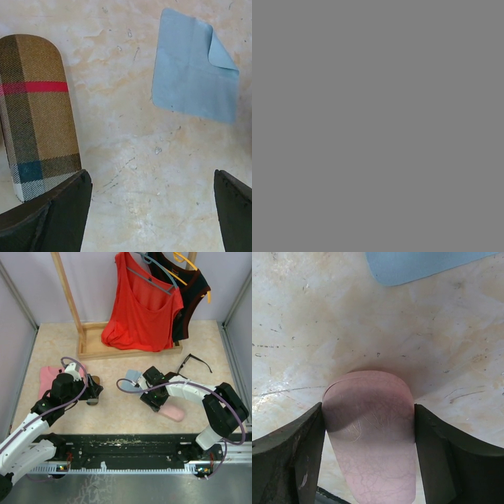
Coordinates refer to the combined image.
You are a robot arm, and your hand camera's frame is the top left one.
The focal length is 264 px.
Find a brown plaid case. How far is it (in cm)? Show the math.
Pixel: (33, 116)
Edges: (1, 121), (71, 108)
Apparent size = sqrt((71 - 1)**2 + (121 - 108)**2) = 71 px
Actual size ~ 6.0 cm
Depth = focal length * actual size / apparent size = 264 * 6.0 / 71 = 22.3 cm
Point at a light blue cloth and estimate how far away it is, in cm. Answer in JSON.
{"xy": [191, 73], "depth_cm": 35.5}
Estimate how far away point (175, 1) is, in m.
0.353
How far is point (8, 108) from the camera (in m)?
0.219
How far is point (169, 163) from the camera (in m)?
0.329
